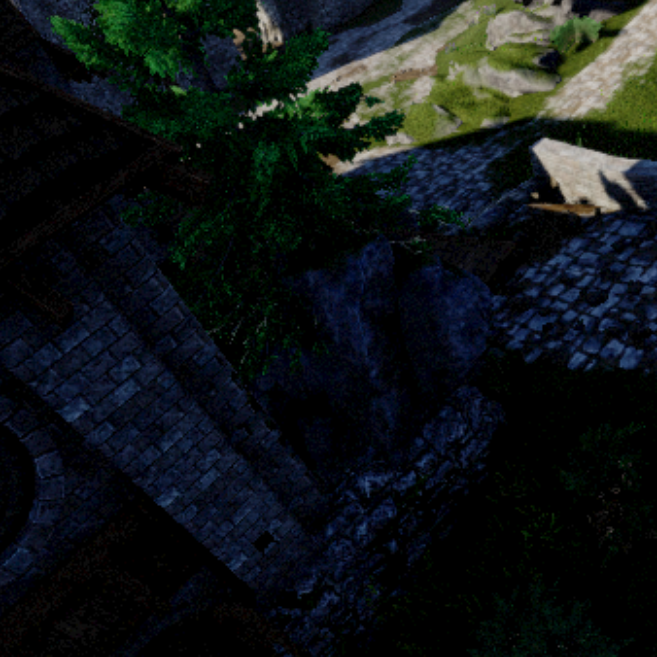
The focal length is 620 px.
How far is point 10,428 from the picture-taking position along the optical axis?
5961 millimetres

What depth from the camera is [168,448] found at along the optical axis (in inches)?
261

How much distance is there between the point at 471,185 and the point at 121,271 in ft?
48.6

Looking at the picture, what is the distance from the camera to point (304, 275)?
9.11m

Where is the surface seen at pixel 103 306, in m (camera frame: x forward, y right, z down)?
(5.85, -1.97, -0.16)

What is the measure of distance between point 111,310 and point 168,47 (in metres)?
4.42

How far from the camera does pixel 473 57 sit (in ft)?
81.3

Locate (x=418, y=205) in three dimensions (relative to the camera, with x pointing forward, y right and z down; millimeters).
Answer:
(19339, 2857, -3680)

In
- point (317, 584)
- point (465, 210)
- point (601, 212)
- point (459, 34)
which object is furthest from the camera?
point (459, 34)

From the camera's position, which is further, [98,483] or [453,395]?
[453,395]

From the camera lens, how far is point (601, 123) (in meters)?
18.5

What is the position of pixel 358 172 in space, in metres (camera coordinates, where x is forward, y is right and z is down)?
(22.74, 1.19, -5.42)

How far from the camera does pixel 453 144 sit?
21369mm

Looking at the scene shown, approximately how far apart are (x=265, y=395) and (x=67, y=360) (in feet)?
13.6

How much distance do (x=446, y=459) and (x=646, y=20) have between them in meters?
19.8

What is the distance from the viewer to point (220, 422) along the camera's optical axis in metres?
7.15

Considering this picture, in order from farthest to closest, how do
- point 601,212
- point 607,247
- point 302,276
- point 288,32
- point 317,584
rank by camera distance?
point 288,32 > point 601,212 > point 607,247 > point 302,276 > point 317,584

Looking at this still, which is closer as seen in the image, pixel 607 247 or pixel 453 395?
pixel 453 395

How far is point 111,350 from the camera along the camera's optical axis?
19.7 feet

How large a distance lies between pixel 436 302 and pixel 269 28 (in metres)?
49.4

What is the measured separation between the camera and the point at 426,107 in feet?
75.4

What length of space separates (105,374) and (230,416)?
1618mm

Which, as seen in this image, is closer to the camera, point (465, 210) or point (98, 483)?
point (98, 483)
